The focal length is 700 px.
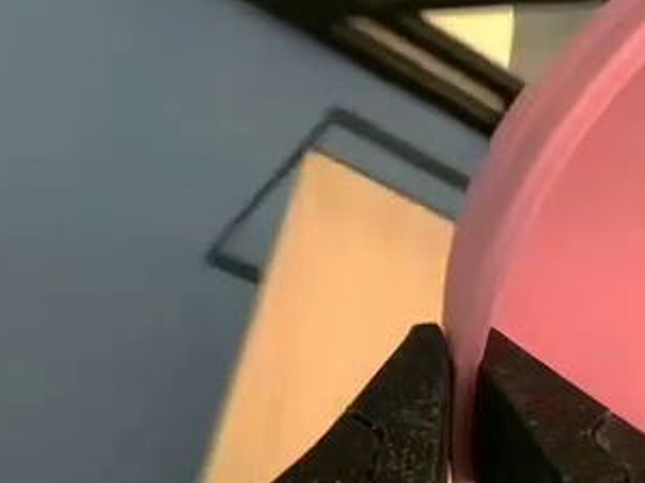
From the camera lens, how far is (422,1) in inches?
21.49

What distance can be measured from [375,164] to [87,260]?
24.5 centimetres

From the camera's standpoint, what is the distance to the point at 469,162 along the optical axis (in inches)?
25.09

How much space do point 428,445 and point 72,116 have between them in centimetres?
44.8

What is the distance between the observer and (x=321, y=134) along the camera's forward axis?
56.4cm

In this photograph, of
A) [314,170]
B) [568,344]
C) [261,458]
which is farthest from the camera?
[314,170]

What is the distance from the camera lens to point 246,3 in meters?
0.574

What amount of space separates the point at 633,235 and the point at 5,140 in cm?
40.9

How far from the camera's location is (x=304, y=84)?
1.879 feet

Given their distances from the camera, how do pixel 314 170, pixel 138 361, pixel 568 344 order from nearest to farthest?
pixel 568 344, pixel 314 170, pixel 138 361

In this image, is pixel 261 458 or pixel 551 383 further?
pixel 261 458

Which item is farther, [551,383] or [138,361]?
[138,361]

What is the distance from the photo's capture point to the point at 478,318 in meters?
0.087

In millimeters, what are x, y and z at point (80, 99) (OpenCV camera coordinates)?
(-158, -94, 476)

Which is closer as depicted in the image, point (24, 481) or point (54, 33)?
point (24, 481)

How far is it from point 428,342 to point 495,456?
0.020 meters

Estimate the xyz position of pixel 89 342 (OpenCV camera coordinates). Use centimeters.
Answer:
(-13.5, 5.9, 42.3)

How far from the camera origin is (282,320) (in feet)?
1.030

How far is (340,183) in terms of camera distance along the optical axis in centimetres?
35.9

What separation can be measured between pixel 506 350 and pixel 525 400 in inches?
0.65

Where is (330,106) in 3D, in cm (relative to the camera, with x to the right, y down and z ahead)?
(0.8, -11.2, 57.8)

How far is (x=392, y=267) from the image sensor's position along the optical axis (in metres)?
0.354

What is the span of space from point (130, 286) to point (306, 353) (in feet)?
0.574
